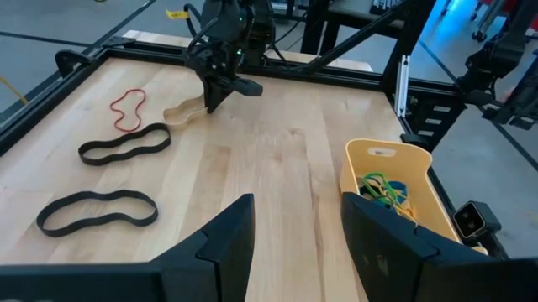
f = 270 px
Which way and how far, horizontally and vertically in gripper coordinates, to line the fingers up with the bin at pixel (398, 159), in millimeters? Right by 201 mm, down by 108 mm.
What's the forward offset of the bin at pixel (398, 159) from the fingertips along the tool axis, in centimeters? 32.5 cm.
